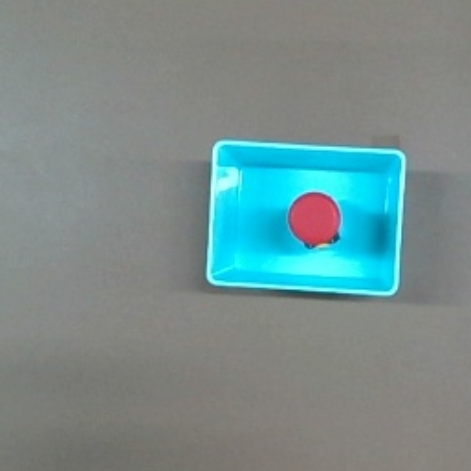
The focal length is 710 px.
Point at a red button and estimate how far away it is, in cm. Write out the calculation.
Location: (312, 217)
Endpoints: (314, 193), (314, 246)
Size in the image = 246 - 193 = 53 px
Physical size ≈ 4.0 cm
Distance from the camera = focal length · physical size / size in the image = 710 · 4.0 / 53 = 53.6 cm
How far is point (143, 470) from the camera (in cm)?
62.2
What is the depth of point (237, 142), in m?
0.545
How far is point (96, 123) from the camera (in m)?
0.602
